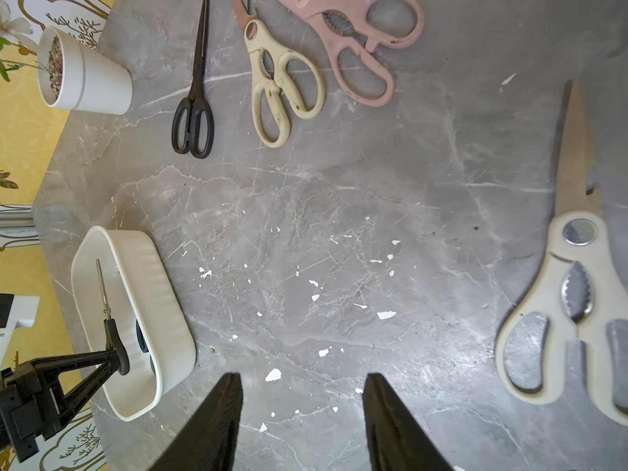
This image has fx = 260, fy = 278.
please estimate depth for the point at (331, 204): Its depth is about 0.260 m.
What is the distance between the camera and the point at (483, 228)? Somewhere near 0.206 m.
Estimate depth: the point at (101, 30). Estimated at 0.425 m.
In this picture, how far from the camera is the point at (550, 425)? 0.196 m or so.
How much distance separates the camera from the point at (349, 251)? Estimated at 0.255 m.
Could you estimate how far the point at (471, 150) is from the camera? 0.207 m or so.
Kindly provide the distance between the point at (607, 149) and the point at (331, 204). About 0.184 m apart.
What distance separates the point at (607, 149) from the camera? Roughly 0.175 m from the viewpoint.
